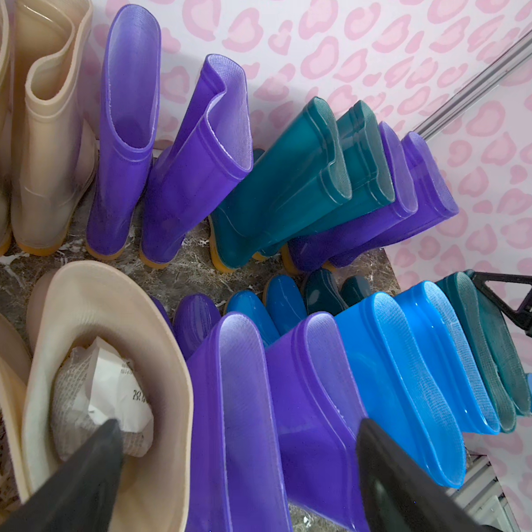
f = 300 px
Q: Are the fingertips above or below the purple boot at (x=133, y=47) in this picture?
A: below
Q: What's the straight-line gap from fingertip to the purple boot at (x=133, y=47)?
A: 0.309 metres
